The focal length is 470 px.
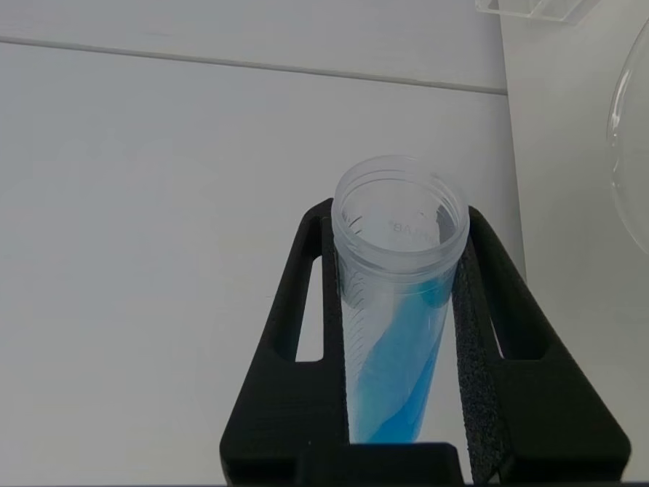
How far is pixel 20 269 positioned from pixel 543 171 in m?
0.392

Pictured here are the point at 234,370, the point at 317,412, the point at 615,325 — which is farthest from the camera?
the point at 234,370

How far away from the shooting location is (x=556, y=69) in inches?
13.77

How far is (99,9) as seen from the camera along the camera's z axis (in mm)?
378

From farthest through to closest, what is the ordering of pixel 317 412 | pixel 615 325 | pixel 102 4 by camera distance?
pixel 102 4
pixel 615 325
pixel 317 412

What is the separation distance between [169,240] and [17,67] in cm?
17.3

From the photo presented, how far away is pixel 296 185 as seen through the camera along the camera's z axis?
1.234 feet

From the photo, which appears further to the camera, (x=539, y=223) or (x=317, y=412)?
(x=539, y=223)

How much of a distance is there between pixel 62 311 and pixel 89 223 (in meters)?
0.064

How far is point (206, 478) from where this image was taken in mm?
321

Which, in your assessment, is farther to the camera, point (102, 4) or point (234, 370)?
point (102, 4)

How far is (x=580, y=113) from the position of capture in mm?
326

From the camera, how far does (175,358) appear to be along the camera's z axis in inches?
13.20

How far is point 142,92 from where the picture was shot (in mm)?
372

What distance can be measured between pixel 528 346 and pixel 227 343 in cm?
28.3

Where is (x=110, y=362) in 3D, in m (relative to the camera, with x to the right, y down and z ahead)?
(-0.144, 0.081, 0.329)

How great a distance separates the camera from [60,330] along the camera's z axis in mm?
329

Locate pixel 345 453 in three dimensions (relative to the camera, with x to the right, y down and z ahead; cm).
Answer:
(0.3, 2.8, 6.2)

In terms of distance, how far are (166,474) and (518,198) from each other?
0.345 meters

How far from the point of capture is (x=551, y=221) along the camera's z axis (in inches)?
13.98

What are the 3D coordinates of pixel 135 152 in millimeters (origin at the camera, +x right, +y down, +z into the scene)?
(-142, -69, 362)

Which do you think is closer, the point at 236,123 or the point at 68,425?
the point at 68,425

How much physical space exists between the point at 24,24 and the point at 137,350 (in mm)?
262
